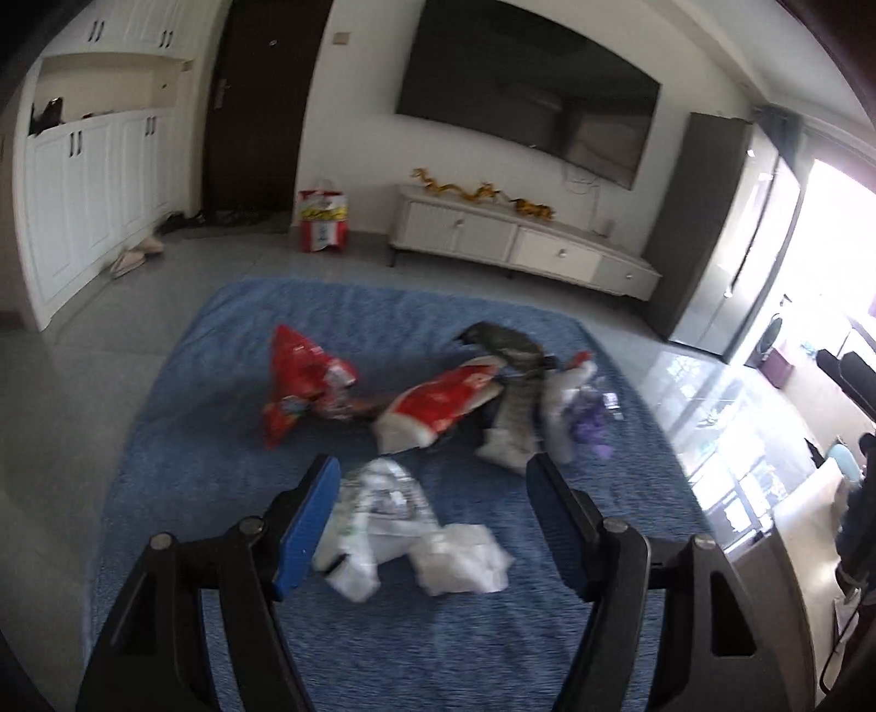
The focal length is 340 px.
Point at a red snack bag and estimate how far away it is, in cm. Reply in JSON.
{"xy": [424, 411], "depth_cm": 26.9}
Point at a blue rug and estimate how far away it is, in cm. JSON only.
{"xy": [199, 468], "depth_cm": 23.5}
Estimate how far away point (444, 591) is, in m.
0.194
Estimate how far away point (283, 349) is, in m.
0.250
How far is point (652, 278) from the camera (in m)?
1.915
